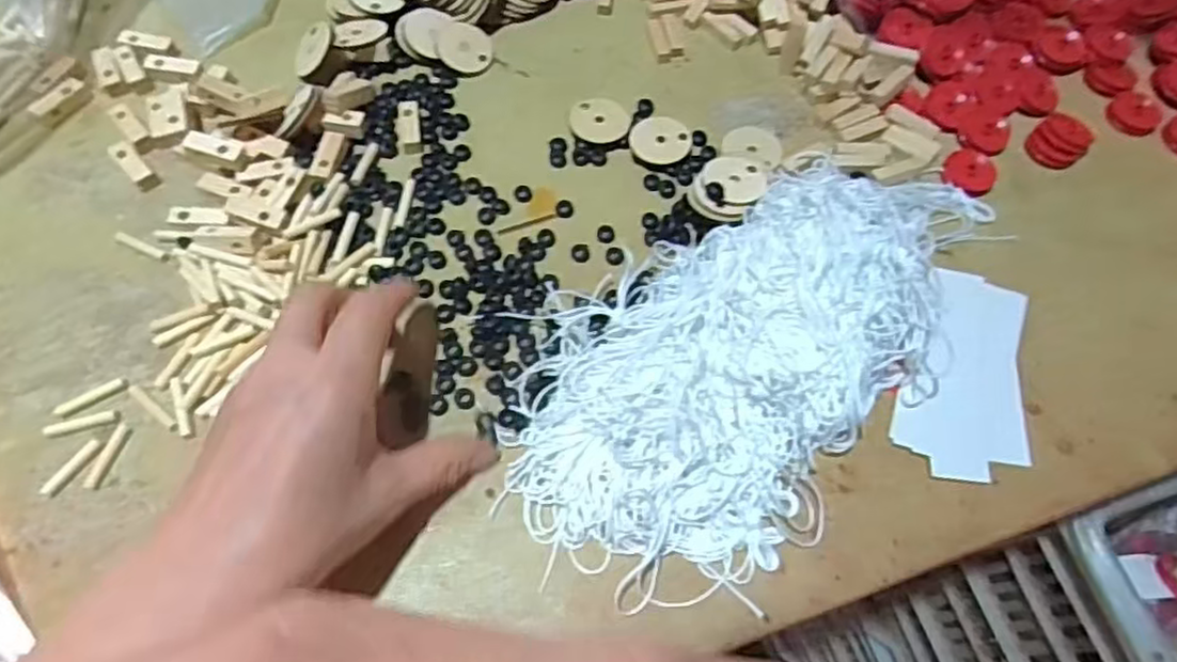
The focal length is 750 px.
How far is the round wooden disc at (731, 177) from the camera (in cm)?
39.9
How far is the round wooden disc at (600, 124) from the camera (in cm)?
43.3
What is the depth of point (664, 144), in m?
0.421
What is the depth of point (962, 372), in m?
0.361
